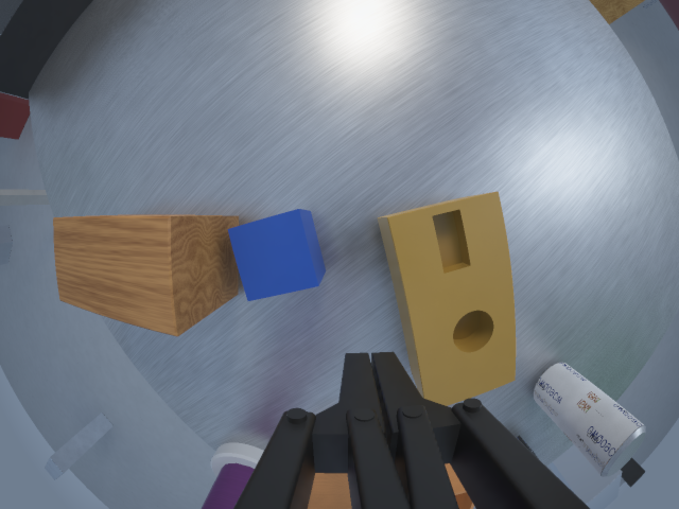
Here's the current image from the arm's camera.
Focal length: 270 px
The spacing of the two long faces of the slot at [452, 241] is 0.017 m.
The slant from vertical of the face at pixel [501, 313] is 90°.
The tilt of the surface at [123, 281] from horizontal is 0°.
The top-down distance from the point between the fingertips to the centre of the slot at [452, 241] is 0.066 m.
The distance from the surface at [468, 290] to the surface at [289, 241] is 0.109 m.
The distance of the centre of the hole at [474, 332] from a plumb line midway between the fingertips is 0.070 m.
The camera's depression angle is 82°.
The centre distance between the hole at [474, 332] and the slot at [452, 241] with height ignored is 0.059 m.
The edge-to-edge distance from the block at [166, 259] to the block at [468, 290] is 0.106 m.
